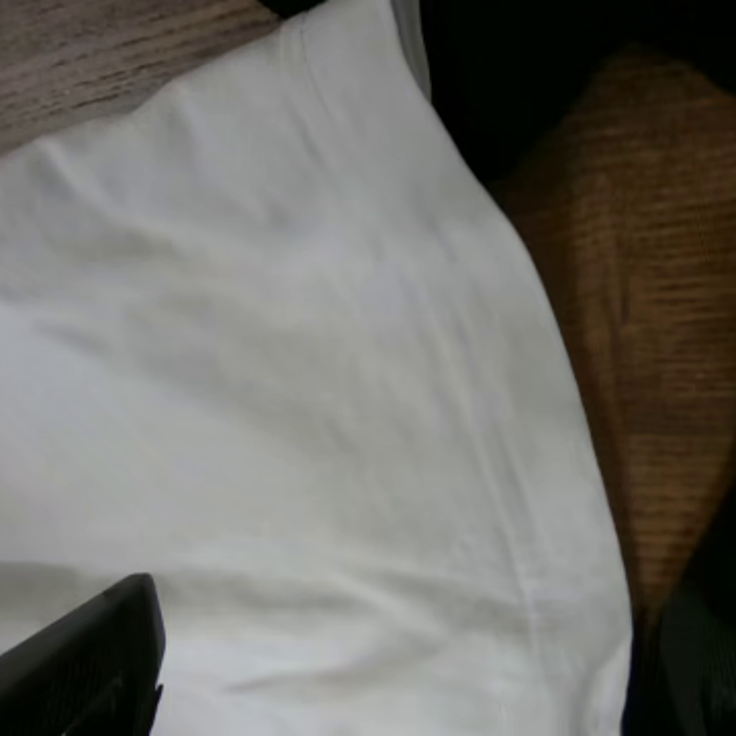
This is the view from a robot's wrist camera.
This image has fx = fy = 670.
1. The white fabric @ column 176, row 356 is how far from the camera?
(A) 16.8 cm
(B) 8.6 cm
(A)
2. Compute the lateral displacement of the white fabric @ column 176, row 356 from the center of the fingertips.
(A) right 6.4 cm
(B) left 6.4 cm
(B)
